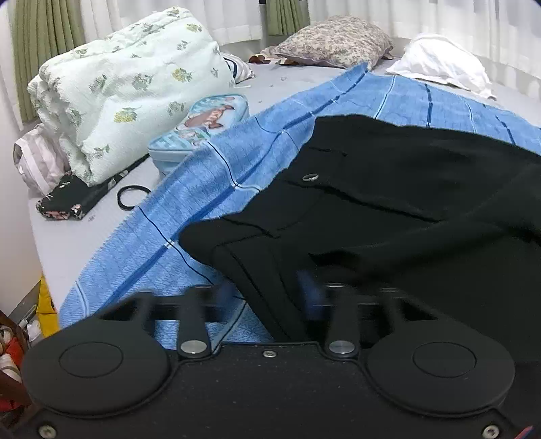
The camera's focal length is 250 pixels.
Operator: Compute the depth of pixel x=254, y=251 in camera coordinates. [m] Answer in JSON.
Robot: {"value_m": 0.161}
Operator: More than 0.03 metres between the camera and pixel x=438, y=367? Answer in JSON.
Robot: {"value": true}
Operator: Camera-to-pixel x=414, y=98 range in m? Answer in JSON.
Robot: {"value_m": 0.472}
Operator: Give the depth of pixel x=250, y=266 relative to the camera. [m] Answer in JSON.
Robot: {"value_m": 0.150}
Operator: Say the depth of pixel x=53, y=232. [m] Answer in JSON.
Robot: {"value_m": 0.283}
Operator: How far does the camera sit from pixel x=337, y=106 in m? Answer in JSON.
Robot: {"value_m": 0.461}
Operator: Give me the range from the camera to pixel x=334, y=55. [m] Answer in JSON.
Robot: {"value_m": 0.832}
